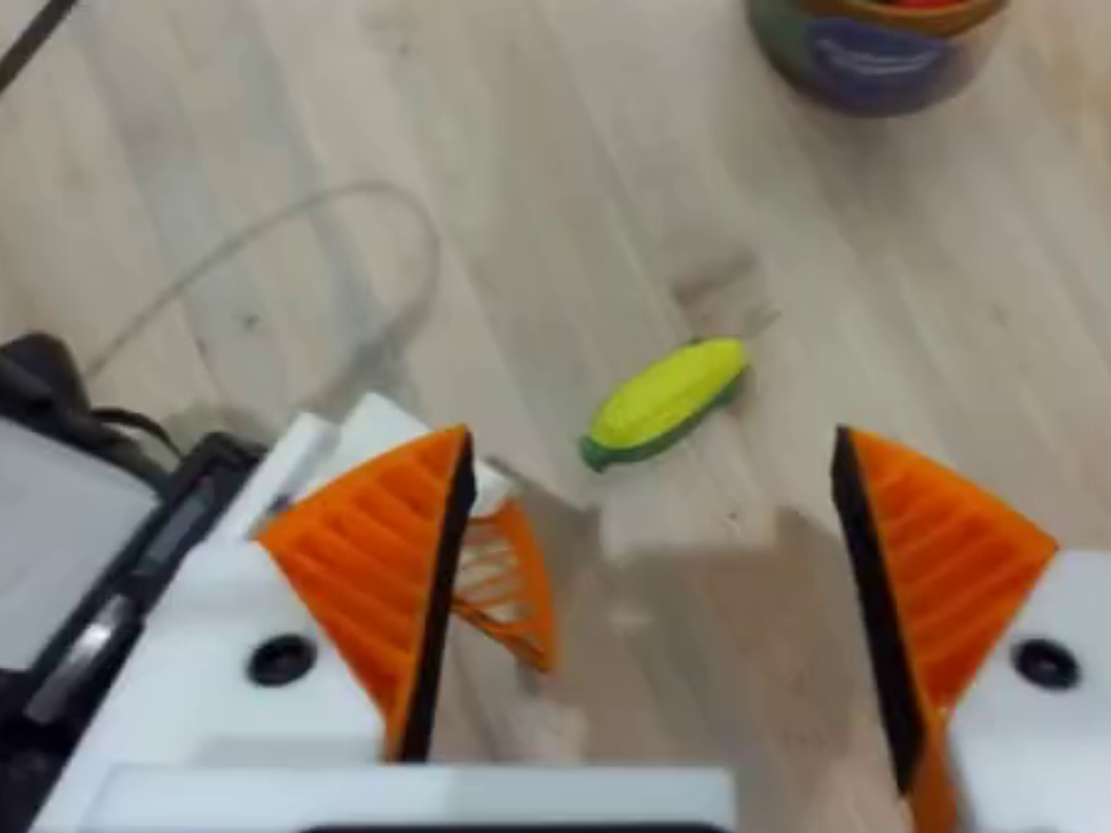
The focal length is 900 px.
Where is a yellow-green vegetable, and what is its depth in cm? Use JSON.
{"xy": [667, 401], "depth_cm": 42.1}
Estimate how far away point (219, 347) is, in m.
0.454
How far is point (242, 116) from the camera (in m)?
0.470
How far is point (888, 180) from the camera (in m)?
0.469
